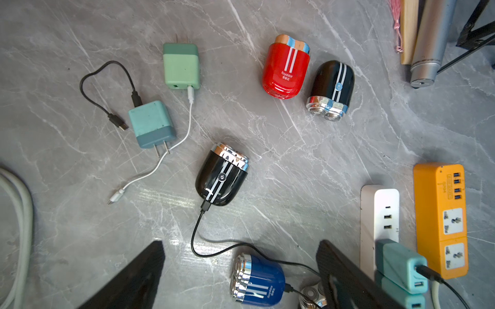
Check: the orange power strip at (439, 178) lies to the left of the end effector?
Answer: No.
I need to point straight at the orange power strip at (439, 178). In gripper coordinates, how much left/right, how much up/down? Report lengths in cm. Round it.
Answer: 29 cm right, 6 cm down.
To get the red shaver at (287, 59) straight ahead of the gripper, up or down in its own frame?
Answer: Up.
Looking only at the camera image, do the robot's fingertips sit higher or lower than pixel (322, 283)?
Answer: Higher.
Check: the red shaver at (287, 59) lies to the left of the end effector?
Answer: No.
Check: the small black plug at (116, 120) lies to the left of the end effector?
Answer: Yes.
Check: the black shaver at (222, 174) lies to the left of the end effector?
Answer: Yes.
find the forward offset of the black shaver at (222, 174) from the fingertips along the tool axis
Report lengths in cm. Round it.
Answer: 11 cm.
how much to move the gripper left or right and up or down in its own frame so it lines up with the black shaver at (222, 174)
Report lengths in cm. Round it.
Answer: 2 cm left, 3 cm down.
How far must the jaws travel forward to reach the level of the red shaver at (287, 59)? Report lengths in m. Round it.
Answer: 0.18 m.
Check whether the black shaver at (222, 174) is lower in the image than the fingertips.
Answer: No.
